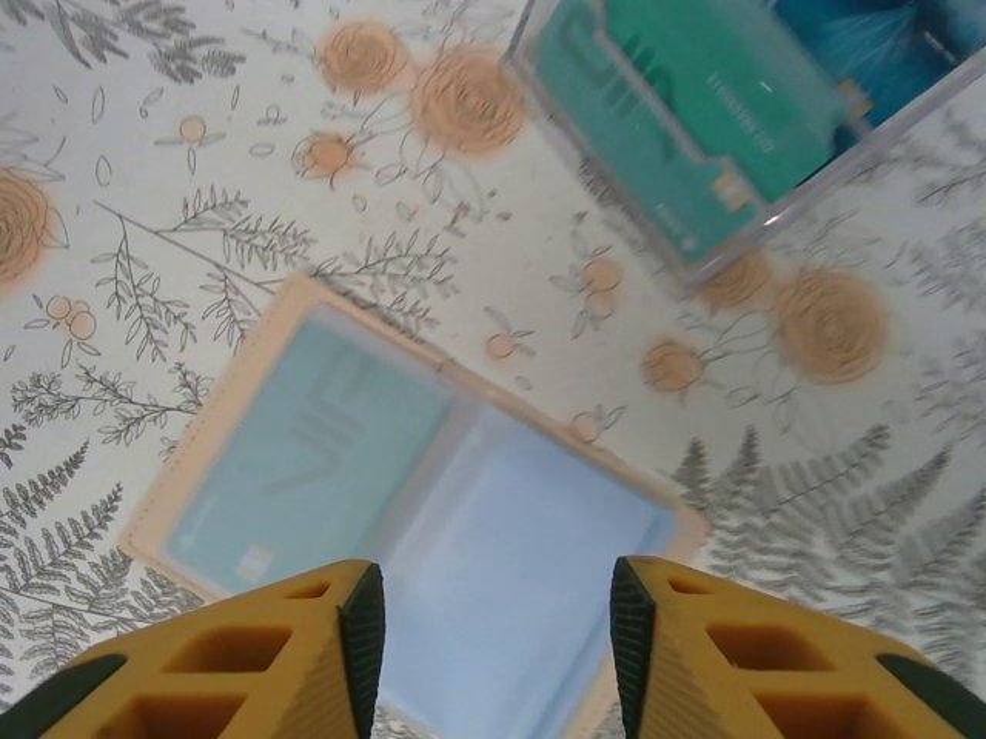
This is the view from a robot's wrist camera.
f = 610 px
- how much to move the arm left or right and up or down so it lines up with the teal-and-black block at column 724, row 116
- Right by 6.3 centimetres, then up by 6.1 centimetres
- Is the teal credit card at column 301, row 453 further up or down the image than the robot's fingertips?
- Up
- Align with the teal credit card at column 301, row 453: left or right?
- Left
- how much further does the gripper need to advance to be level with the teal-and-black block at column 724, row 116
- 11.0 centimetres
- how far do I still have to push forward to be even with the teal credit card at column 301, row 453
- 9.5 centimetres
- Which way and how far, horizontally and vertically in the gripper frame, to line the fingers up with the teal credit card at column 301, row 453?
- Left by 6.3 centimetres, then down by 4.0 centimetres
